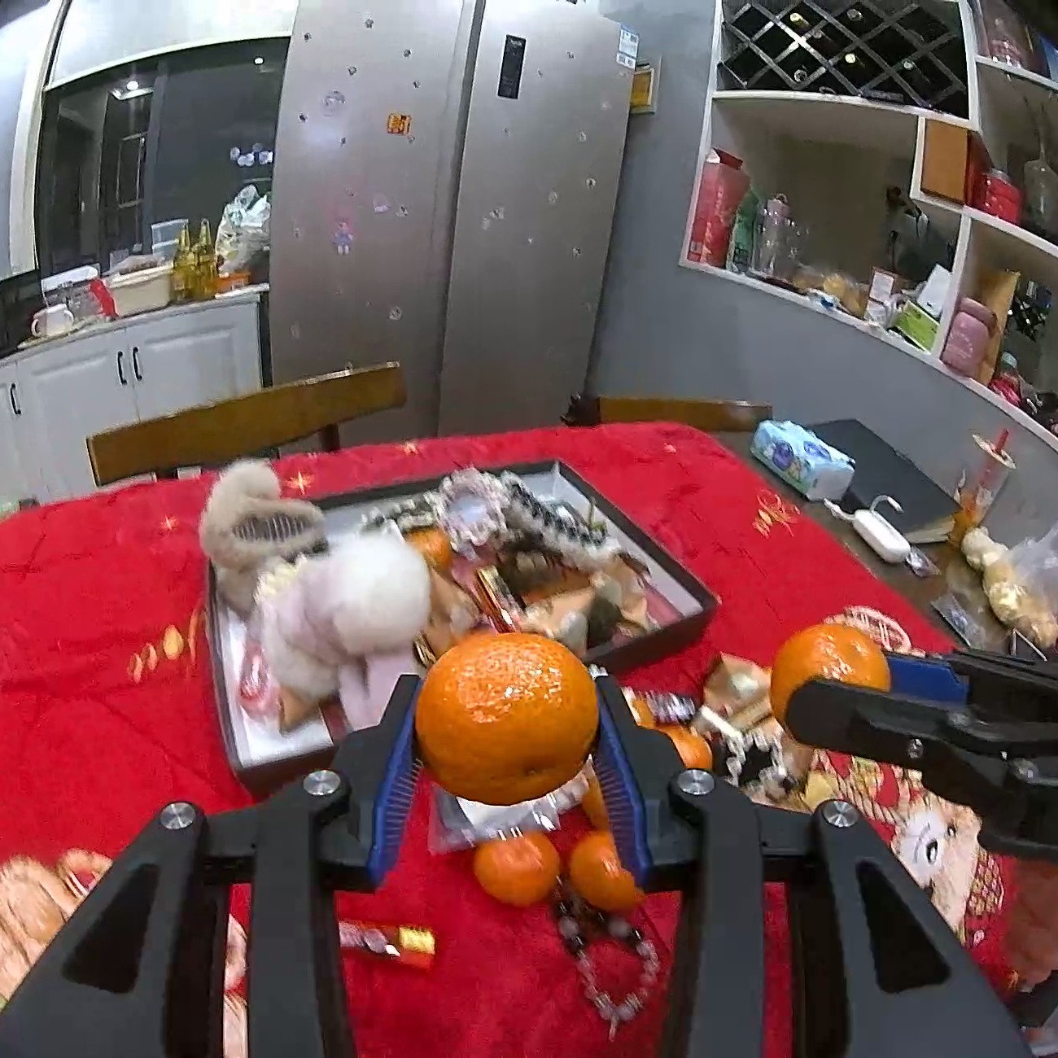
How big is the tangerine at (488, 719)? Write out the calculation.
Actual size ≈ 3.8 cm
Edge pixels: (415, 719), (597, 719)
Size in the image = 597 - 415 = 182 px
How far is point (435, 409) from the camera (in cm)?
129.1
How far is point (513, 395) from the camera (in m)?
1.359
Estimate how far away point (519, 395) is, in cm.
136.4
